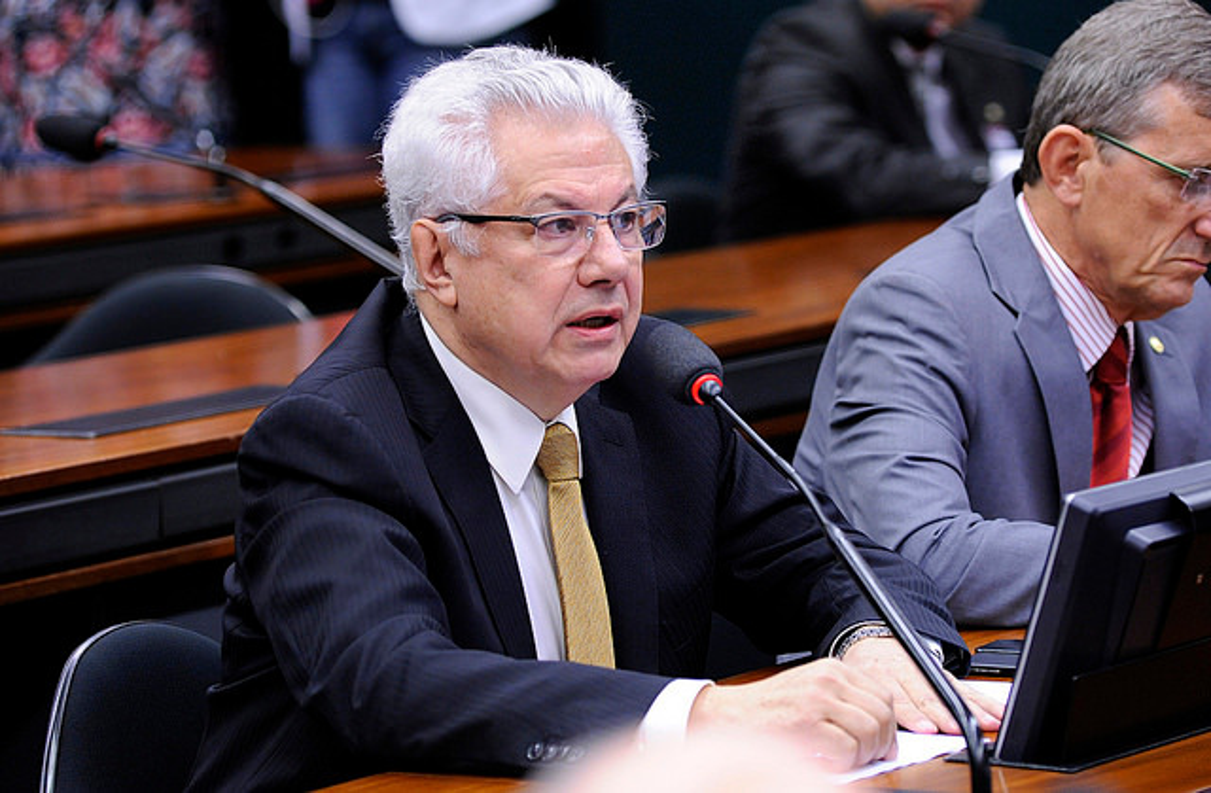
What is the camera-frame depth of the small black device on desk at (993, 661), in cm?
374.1
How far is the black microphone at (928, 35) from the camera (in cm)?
860.9
